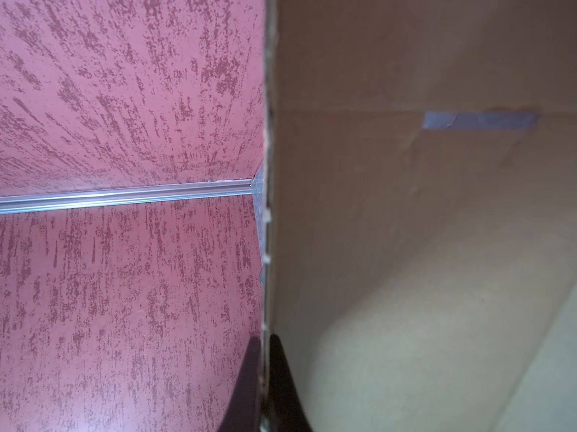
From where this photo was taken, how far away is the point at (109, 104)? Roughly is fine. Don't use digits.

Thirty-three centimetres

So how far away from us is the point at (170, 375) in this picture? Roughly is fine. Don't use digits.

Sixty-one centimetres

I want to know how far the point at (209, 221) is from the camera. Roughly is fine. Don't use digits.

Seventy-two centimetres

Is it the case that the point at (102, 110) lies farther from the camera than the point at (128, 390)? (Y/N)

N

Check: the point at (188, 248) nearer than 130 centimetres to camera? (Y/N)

Y

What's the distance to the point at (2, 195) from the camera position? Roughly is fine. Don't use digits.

Fifty-three centimetres

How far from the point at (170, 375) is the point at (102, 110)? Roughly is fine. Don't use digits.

Sixty centimetres

